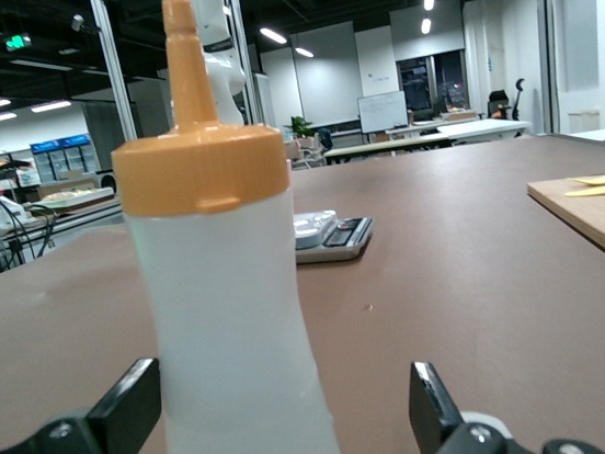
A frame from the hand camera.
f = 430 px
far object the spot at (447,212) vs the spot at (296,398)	The spot at (447,212).
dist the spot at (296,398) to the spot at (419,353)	16.9 cm.
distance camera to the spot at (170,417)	13.8 cm.
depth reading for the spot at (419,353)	28.4 cm.
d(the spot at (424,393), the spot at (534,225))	46.1 cm.
